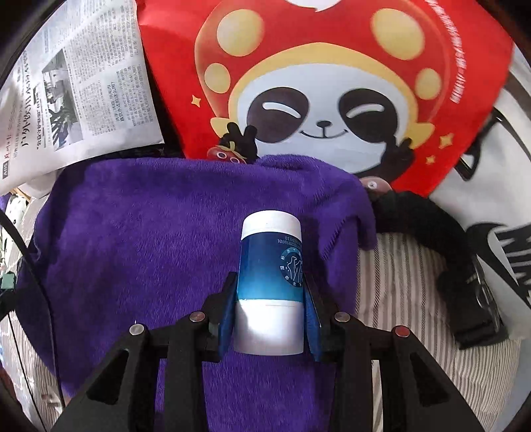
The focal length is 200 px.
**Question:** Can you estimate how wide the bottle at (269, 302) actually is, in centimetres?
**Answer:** 3.2 cm

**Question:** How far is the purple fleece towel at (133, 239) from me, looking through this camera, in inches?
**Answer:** 5.7 in

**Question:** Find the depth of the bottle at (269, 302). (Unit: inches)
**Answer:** 3.4 in

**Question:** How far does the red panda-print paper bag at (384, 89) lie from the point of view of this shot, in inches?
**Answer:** 3.1 in

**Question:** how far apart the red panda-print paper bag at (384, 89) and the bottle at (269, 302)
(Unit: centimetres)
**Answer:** 12.5 cm

